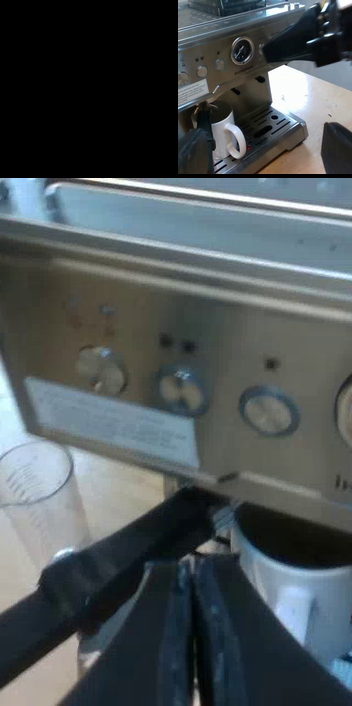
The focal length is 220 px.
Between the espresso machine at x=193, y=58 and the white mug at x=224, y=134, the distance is 0.181 m.
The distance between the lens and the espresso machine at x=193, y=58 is 0.291 m.
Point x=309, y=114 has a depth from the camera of 0.653 m.
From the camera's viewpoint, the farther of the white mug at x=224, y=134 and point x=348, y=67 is point x=348, y=67.
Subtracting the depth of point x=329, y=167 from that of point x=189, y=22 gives 0.233 m.
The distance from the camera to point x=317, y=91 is 0.758 m.
